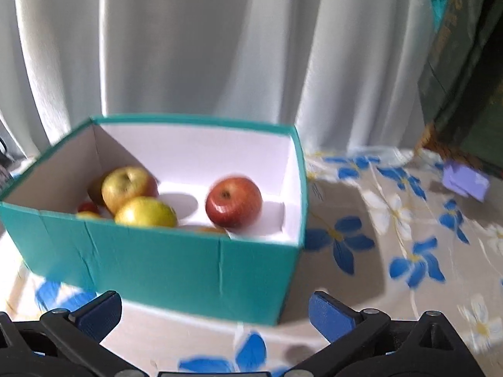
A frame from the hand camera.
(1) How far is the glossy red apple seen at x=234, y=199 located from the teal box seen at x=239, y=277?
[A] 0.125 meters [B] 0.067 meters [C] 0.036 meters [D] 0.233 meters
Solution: A
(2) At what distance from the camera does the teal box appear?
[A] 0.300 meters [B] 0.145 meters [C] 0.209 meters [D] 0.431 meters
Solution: C
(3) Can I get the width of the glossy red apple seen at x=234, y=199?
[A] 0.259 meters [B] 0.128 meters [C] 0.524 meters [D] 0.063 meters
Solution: D
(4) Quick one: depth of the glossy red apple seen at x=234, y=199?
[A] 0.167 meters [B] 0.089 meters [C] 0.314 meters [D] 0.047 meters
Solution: C
